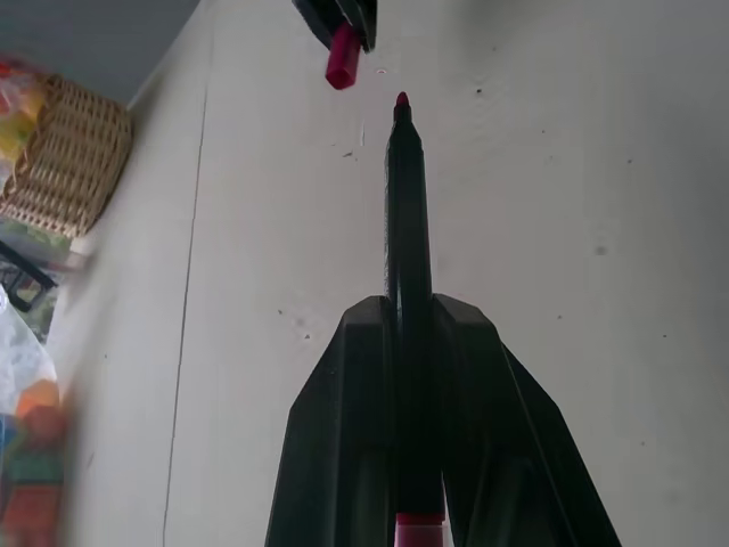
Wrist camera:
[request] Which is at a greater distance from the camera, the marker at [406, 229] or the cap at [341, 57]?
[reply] The cap.
